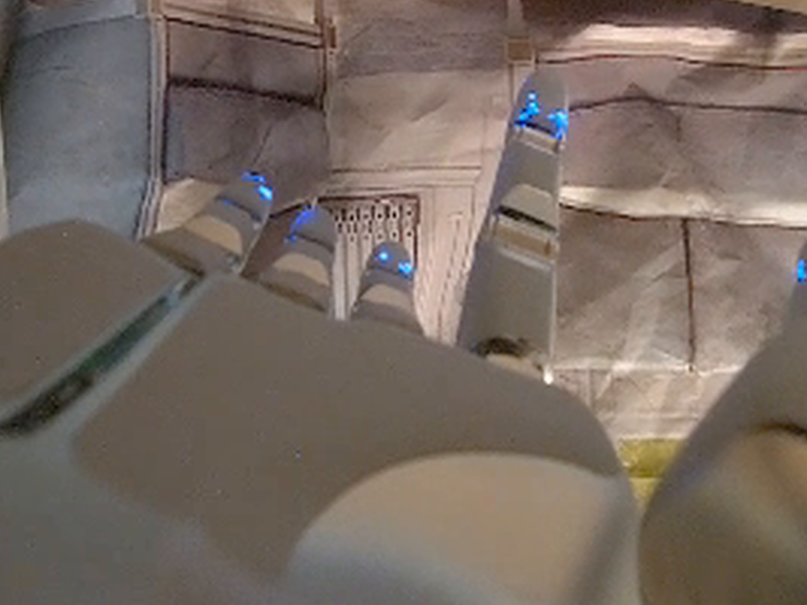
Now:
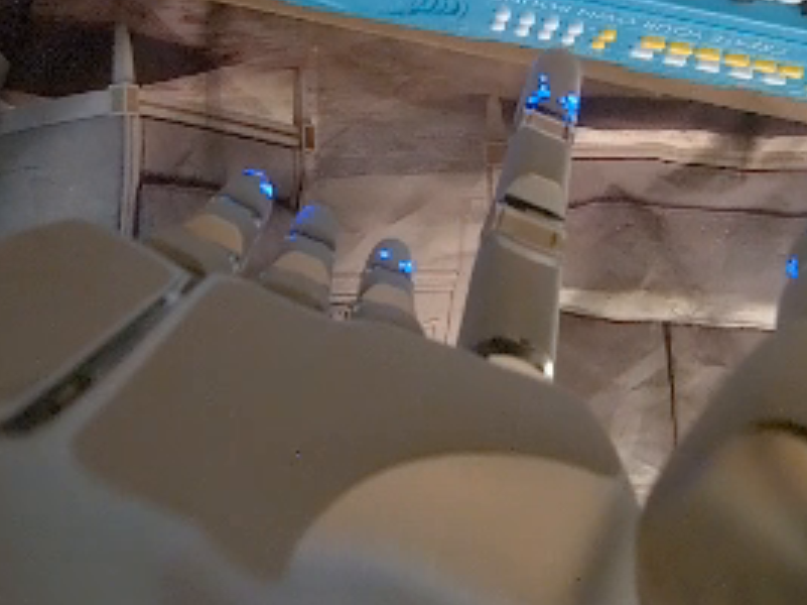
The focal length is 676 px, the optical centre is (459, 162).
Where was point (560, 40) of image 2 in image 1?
out of view
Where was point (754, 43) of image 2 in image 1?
out of view
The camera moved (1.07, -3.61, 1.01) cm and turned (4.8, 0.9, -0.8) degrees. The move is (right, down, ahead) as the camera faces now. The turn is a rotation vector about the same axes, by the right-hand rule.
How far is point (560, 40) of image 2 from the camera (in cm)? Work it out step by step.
Same point in image 1: out of view, so can't triangulate
Estimated depth ≈ 30.3 cm
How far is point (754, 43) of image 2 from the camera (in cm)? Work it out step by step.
Same point in image 1: out of view, so can't triangulate
Estimated depth ≈ 27.4 cm
